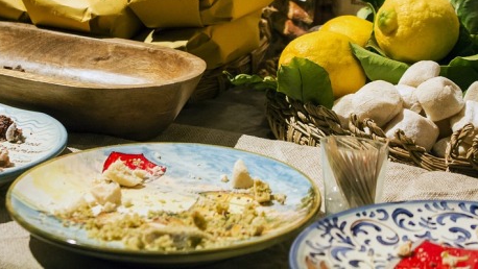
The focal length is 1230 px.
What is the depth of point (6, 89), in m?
1.132
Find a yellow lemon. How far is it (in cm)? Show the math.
Position in the image: (416, 26)
Edges: (375, 26), (459, 25)
Size in the image = √((459 - 375)² + (26 - 25)²) = 84 px
Physical size ≈ 7.9 cm
Distance = focal length × physical size / size in the image = 1230 × 7.9 / 84 = 115.7 cm
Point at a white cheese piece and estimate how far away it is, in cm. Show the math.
Position in the image: (124, 174)
Edges: (105, 170), (143, 179)
Size in the image = √((143 - 105)² + (179 - 170)²) = 39 px
Physical size ≈ 3.1 cm
Distance = focal length × physical size / size in the image = 1230 × 3.1 / 39 = 97.8 cm
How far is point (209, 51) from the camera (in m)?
1.248
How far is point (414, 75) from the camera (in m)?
1.122
